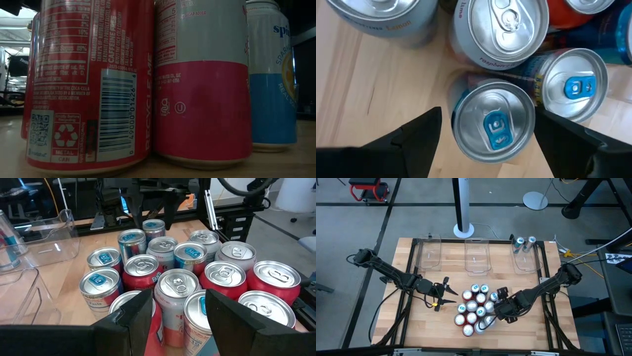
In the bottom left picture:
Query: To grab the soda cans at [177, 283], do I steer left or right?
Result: right
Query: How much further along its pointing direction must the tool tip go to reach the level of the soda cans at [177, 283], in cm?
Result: 9.2
